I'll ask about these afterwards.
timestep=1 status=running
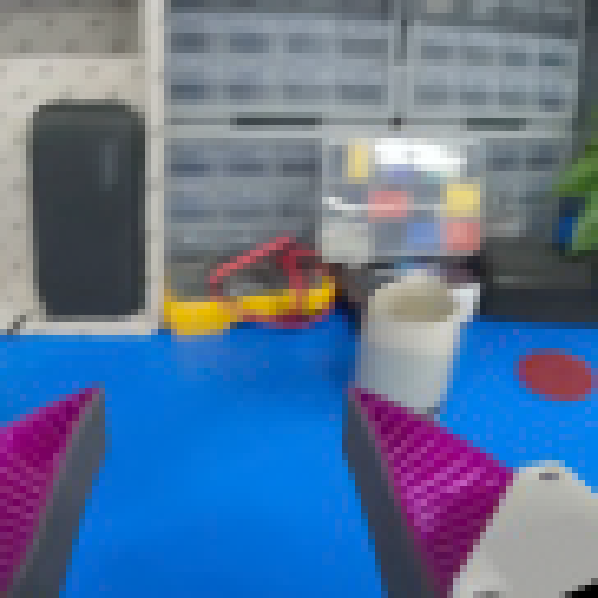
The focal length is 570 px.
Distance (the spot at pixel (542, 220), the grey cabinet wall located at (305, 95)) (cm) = 38.7
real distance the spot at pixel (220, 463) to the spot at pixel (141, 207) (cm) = 24.3
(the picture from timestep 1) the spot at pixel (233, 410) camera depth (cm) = 47.7
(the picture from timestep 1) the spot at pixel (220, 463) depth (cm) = 41.7
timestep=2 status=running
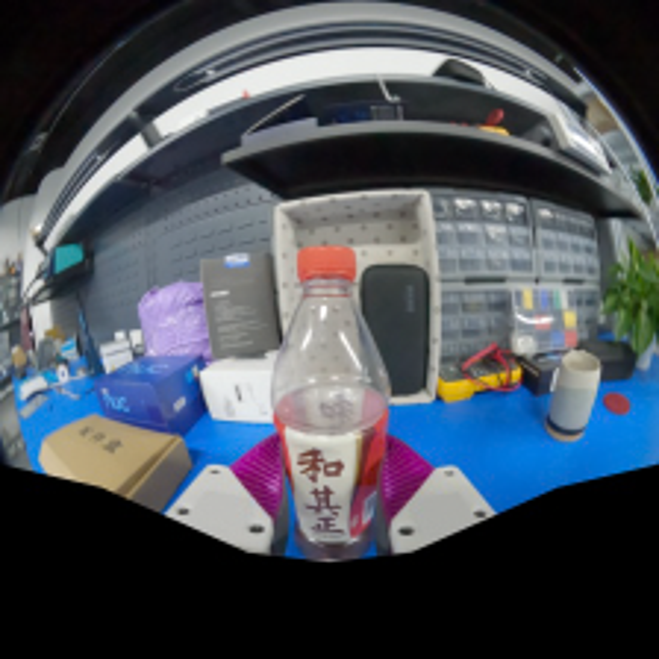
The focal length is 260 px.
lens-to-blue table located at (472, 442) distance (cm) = 27.5
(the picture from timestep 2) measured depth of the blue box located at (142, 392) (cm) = 30.8
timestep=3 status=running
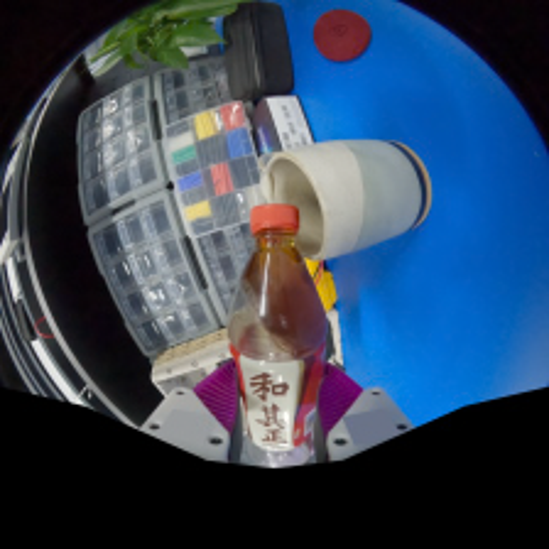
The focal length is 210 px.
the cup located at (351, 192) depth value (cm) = 10.2
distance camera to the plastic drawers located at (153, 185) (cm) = 28.4
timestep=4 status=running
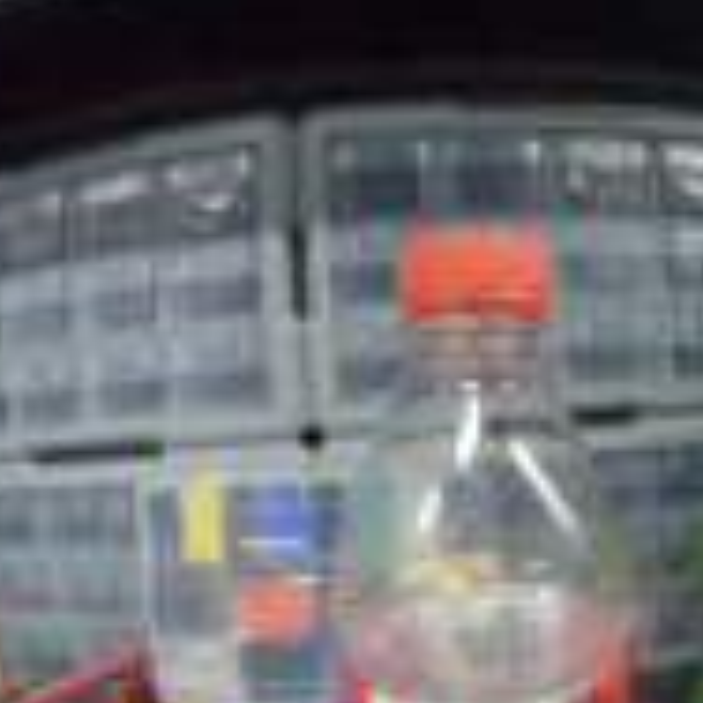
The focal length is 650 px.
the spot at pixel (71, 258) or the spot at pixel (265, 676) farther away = spot at pixel (71, 258)
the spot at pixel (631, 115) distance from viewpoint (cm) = 33.5
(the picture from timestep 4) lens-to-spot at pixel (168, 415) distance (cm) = 37.4
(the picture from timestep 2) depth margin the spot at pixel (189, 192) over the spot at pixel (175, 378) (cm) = 28.4
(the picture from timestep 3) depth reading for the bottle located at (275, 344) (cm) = 9.3
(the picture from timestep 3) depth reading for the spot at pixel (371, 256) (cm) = 23.1
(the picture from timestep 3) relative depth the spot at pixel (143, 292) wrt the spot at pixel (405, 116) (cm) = 22.0
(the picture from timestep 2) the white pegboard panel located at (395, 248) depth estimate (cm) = 42.7
